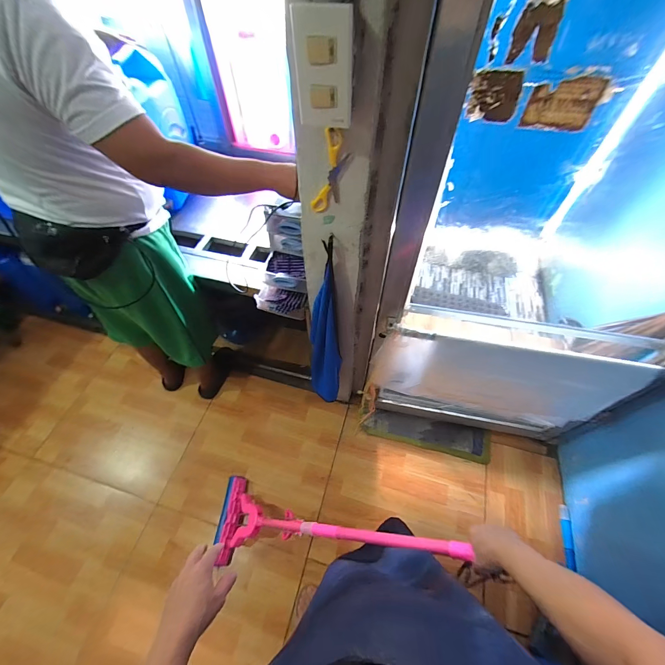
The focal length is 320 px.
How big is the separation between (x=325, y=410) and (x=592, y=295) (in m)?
1.449

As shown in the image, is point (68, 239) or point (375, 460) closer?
point (68, 239)

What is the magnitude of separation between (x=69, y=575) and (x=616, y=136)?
2992mm

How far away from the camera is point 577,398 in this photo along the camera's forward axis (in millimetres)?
969

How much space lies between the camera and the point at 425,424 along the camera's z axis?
57.74 inches

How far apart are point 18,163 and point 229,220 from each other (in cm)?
83.4

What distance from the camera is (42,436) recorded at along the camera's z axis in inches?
58.40

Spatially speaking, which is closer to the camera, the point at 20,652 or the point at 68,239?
the point at 68,239

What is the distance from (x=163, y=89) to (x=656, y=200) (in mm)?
1887

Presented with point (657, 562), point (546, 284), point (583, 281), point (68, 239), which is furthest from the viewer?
point (546, 284)

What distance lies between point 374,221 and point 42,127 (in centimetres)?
64.4

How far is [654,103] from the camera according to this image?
1.318m

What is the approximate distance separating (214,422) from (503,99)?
1.474 meters

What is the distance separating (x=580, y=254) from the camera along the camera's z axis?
5.584ft

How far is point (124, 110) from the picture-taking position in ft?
1.855

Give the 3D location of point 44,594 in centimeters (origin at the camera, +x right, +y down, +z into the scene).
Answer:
(-102.4, 93.0, 112.2)

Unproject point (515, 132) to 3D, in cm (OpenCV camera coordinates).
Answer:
(27.4, -30.0, 47.3)

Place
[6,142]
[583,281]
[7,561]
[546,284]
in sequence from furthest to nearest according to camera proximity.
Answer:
[546,284], [583,281], [7,561], [6,142]

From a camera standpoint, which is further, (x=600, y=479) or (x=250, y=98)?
(x=250, y=98)

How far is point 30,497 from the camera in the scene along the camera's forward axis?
52.18 inches

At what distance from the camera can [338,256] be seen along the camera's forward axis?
0.702 meters

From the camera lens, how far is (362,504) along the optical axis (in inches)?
49.65

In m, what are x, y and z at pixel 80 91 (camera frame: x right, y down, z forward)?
(-0.410, -0.393, 0.514)
